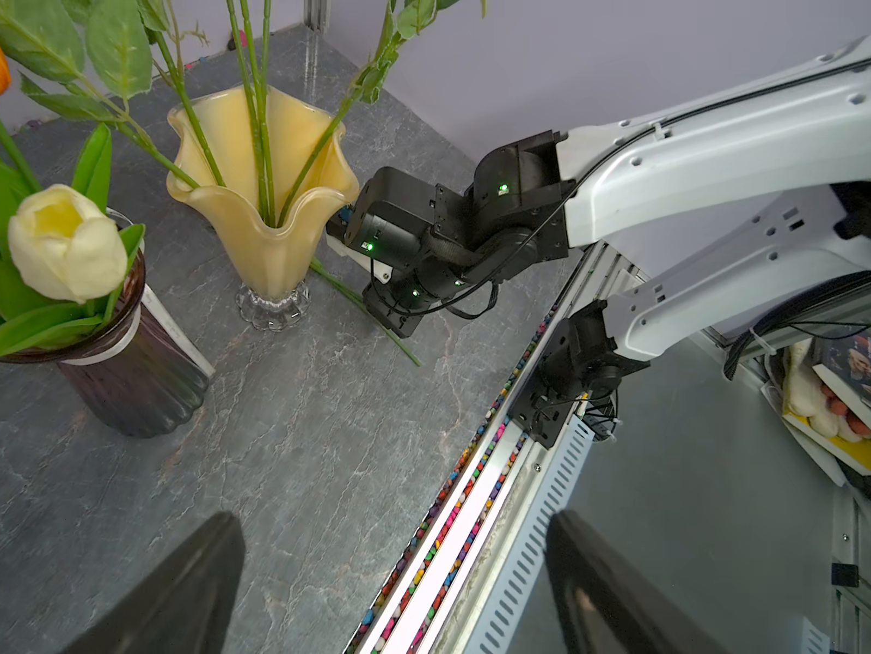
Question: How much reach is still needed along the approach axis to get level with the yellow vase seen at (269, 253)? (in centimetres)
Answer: 24 cm forward.

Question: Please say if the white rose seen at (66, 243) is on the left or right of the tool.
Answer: Pretty sure it's left.

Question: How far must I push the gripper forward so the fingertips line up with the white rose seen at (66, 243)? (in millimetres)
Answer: Around 62 mm forward.

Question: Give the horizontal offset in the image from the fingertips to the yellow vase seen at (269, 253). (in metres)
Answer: Best guess: 0.10 m to the left.

